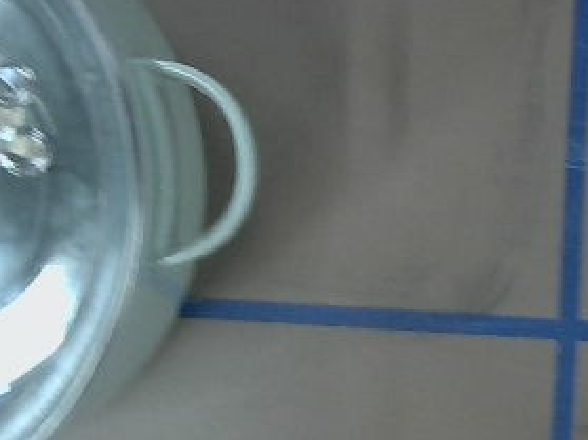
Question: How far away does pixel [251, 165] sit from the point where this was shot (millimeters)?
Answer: Approx. 397 mm.

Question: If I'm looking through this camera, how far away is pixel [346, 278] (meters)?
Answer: Approx. 0.461 m.

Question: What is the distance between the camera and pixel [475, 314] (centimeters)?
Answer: Approx. 45.9 cm.

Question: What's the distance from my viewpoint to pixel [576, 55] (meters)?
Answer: Approx. 0.445 m.

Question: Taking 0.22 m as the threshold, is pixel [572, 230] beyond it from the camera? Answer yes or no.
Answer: Yes.

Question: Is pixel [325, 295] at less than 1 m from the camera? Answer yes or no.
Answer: Yes.

